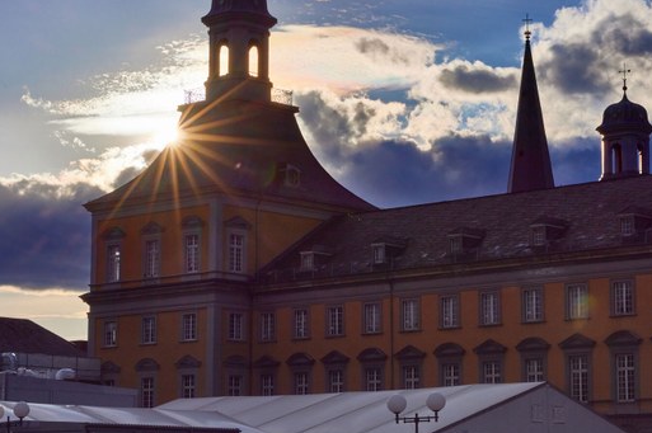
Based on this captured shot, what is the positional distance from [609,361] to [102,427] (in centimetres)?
2702

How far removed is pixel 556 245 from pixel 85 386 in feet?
74.3

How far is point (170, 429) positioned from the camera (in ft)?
200

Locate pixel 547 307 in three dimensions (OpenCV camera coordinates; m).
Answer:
(10.16, 4.21, 79.00)

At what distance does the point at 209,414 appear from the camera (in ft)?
236

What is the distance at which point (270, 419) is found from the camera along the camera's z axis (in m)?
71.7

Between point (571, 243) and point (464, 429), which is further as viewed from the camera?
point (571, 243)

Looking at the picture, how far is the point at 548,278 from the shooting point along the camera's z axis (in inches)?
3108

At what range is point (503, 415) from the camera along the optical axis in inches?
2560

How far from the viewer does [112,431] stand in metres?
58.9

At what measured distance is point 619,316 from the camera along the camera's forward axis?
76.5 metres

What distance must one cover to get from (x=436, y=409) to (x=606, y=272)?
2915 centimetres

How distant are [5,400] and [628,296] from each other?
90.4 feet

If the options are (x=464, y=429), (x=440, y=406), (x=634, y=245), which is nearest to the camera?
(x=440, y=406)

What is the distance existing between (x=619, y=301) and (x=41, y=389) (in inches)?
1024

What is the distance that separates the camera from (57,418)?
6118 centimetres

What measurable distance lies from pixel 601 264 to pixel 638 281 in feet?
6.64

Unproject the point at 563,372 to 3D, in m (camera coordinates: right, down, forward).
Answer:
(10.81, 7.11, 78.16)

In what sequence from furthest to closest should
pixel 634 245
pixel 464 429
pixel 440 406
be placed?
pixel 634 245, pixel 464 429, pixel 440 406

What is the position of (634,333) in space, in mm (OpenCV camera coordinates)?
(13632, 5163, 75750)

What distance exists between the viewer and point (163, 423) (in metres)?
62.7

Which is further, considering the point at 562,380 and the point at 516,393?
the point at 562,380

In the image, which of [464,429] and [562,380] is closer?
[464,429]
